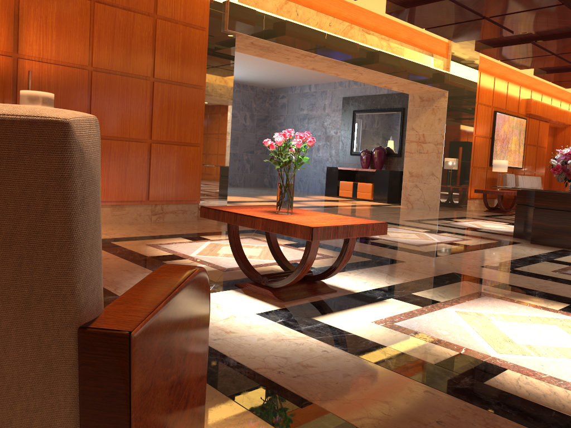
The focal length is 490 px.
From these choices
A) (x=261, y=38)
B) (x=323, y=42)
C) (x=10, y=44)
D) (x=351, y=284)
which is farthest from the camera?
(x=323, y=42)

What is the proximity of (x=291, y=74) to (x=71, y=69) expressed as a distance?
368 inches

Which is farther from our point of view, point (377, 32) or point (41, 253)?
point (377, 32)

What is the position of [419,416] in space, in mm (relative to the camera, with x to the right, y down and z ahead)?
(485, 807, 1793)

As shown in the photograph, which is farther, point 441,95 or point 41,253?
point 441,95

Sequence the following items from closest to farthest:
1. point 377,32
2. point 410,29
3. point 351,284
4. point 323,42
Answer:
point 351,284
point 323,42
point 377,32
point 410,29

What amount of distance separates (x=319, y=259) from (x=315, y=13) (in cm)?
517

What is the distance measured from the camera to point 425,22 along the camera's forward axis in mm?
7926

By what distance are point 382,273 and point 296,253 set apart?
3.29 feet

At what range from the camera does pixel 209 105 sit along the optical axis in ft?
23.1

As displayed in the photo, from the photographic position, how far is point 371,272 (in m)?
4.24

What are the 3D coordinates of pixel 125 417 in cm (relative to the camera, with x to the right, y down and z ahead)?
(-29, 41, 91)

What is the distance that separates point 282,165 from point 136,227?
3.24m

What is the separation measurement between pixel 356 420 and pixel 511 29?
26.1 feet

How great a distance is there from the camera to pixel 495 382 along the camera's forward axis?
213 centimetres

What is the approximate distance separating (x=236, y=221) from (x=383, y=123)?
436 inches

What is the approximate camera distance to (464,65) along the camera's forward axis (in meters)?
11.6

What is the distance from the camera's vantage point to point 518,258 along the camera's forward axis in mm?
5391

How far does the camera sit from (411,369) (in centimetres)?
221

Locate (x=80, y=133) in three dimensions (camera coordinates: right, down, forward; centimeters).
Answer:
(-36, -11, 86)

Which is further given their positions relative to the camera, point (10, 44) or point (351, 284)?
point (10, 44)

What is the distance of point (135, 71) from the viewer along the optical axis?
6.22 meters

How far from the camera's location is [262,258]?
15.0ft
